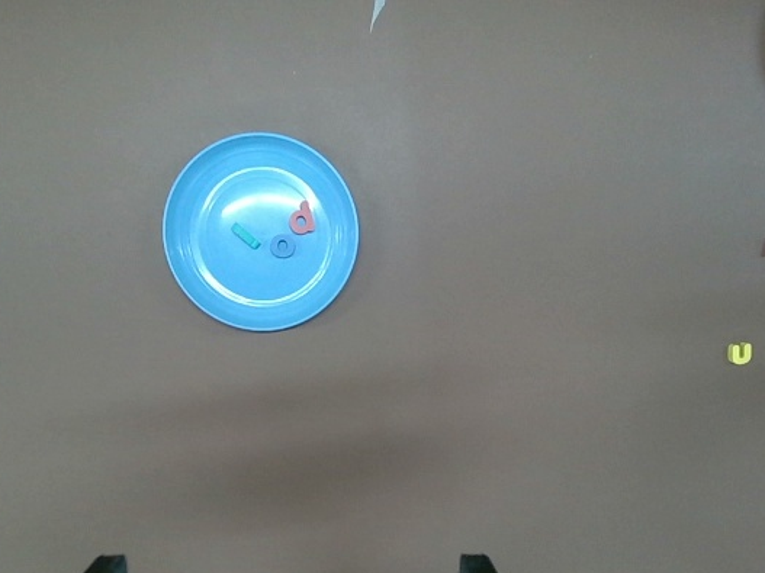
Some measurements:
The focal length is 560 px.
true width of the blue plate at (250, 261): 20cm
